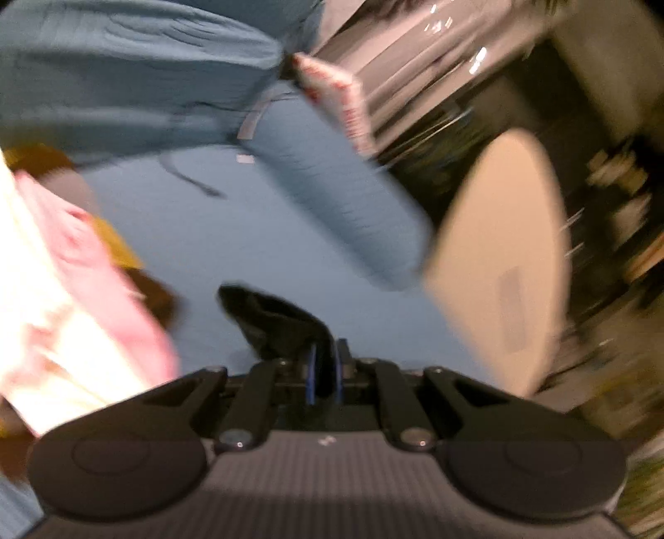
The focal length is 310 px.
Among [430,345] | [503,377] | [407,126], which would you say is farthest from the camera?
[407,126]

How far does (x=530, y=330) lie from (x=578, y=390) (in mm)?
2314

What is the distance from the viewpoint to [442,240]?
1.093 meters

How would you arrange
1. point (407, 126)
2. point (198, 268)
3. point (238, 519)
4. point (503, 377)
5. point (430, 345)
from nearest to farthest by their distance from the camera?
1. point (238, 519)
2. point (198, 268)
3. point (430, 345)
4. point (503, 377)
5. point (407, 126)

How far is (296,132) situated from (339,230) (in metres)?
0.260

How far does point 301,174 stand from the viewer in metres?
0.660

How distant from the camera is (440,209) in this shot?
6.497 ft

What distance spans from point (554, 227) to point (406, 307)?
69.5cm

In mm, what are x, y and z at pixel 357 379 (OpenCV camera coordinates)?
(9, 33, 100)

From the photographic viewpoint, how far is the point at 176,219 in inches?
15.48

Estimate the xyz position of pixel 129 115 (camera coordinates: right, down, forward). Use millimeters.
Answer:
(-310, -256, 355)

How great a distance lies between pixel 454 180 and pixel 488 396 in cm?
212.8

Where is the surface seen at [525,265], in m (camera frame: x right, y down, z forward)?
(0.737, -0.059, 0.993)

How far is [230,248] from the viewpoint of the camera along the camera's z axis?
1.449 feet

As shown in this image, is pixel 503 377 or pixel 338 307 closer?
pixel 338 307

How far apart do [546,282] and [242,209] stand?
3.584 ft

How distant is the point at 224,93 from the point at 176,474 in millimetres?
644

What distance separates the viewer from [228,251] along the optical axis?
43.5 cm

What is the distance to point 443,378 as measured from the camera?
8.6cm

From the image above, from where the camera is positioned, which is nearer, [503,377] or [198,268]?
[198,268]

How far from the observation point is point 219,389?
0.085 meters

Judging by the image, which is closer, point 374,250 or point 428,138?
point 374,250

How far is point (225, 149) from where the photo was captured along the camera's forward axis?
0.603m
